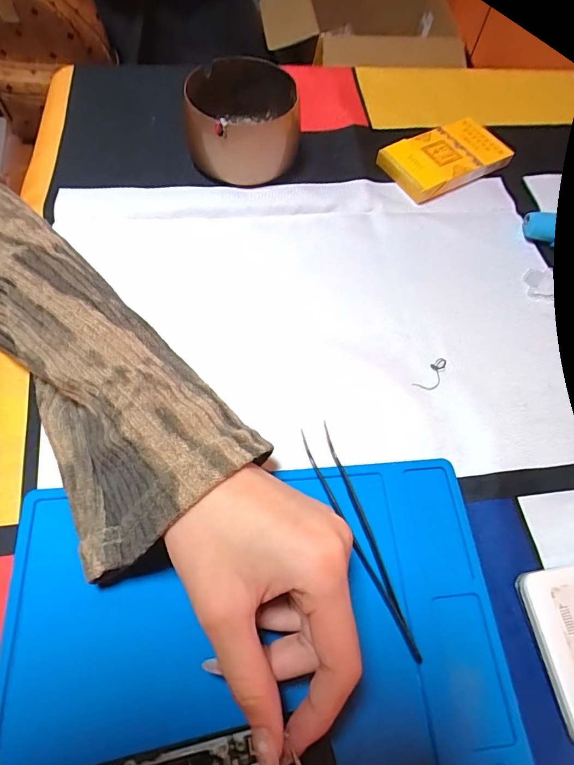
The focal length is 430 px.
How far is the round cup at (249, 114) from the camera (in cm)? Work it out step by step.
Opposite edges: (241, 57), (241, 187)
Physical size ≈ 10.5 cm
Apparent size = 187 − 57 = 130 px
Distance = focal length × physical size ÷ apparent size = 430 × 10.5 ÷ 130 = 34.7 cm
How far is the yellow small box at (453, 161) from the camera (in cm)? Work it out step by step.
Opposite edges: (392, 181), (494, 135)
Physical size ≈ 9.2 cm
Apparent size = √((494 − 392)² + (181 − 135)²) = 112 px
Distance = focal length × physical size ÷ apparent size = 430 × 9.2 ÷ 112 = 35.3 cm
